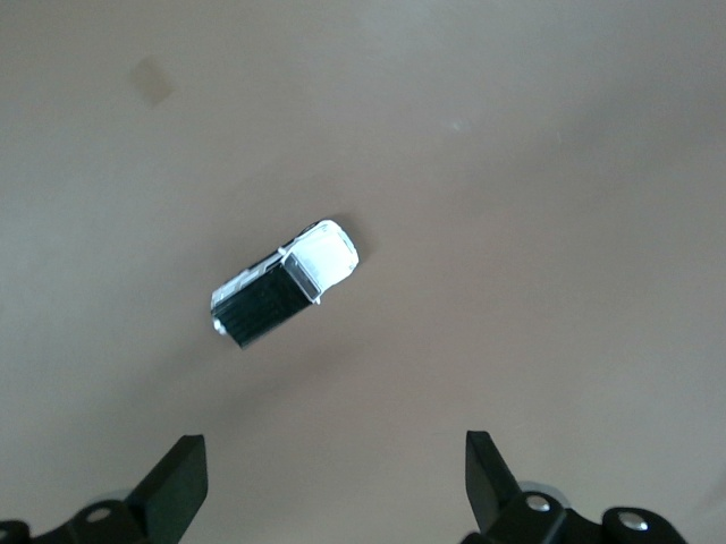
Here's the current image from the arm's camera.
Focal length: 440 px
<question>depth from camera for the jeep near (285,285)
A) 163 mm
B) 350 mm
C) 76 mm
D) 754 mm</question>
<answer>B)</answer>
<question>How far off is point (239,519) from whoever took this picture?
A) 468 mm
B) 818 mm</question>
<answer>A)</answer>
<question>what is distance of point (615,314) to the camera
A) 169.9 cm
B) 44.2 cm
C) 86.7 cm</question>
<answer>B)</answer>
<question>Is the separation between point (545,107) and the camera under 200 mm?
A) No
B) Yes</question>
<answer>A)</answer>
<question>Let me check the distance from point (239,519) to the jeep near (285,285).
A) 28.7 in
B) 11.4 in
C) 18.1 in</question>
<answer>B)</answer>
